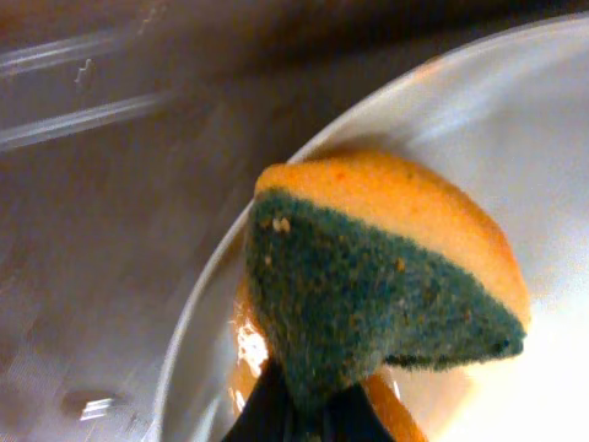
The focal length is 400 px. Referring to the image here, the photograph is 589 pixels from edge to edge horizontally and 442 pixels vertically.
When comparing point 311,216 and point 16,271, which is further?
point 16,271

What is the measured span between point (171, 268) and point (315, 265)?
0.046m

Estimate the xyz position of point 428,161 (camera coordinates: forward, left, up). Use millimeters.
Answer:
(90, -31, 14)

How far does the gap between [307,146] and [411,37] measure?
0.037m

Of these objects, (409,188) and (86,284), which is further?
(86,284)

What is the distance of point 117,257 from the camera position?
0.101 m

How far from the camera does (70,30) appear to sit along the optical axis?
0.299ft

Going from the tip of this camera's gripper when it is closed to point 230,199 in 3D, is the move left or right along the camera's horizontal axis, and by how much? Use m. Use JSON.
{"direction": "left", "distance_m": 0.019}

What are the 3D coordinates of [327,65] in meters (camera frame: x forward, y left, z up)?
(0.093, -0.008, 0.036)

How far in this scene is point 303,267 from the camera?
0.072m

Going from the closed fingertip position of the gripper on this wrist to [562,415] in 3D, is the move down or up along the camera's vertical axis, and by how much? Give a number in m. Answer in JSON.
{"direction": "down", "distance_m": 0.019}

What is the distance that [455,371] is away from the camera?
0.330 feet

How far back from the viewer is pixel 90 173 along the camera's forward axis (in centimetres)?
9.8

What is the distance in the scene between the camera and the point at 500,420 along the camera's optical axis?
4.13 inches

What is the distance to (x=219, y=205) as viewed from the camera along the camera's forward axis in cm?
9.9

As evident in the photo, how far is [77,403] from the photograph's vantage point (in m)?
0.107

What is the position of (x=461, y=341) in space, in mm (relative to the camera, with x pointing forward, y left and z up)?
(82, -35, -26)

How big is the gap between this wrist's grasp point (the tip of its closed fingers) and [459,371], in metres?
0.040

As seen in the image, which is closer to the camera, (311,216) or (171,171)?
(311,216)

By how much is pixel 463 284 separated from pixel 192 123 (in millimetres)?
70

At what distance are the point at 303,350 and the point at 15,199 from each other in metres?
0.080

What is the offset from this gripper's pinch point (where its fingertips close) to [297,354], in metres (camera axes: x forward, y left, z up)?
(-0.023, 0.003, 0.010)

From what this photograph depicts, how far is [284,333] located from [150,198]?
4.9 cm

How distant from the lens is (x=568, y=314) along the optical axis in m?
0.097

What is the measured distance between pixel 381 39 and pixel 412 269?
0.055 meters
